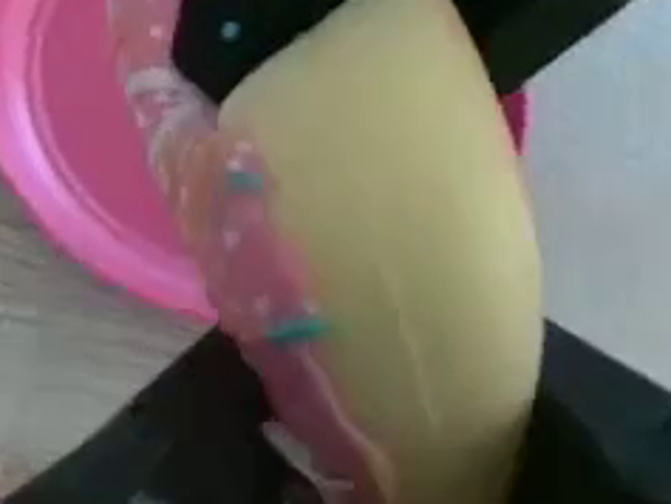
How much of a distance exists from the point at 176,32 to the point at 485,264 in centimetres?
3.7

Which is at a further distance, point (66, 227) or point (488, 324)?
point (66, 227)

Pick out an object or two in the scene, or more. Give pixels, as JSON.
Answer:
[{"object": "ring", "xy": [377, 482]}]

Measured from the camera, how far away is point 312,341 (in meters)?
0.081

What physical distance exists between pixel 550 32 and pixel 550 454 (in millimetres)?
47

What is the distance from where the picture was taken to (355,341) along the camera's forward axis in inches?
3.15

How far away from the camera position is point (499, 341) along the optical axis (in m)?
0.080

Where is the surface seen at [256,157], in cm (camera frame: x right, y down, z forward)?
(-0.7, -0.8, 8.0)

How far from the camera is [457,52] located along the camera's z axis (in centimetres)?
8.1

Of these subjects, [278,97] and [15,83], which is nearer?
[278,97]

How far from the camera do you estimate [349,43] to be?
0.257 ft

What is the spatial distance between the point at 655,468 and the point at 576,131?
32.8 centimetres

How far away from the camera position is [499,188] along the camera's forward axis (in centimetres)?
8.0

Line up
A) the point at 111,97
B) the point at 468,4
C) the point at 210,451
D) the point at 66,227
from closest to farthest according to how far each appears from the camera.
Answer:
the point at 210,451 < the point at 468,4 < the point at 66,227 < the point at 111,97

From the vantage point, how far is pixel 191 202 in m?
0.087

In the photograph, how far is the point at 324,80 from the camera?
3.07 inches

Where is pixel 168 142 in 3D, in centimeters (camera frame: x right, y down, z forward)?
(-1.6, -1.1, 8.9)
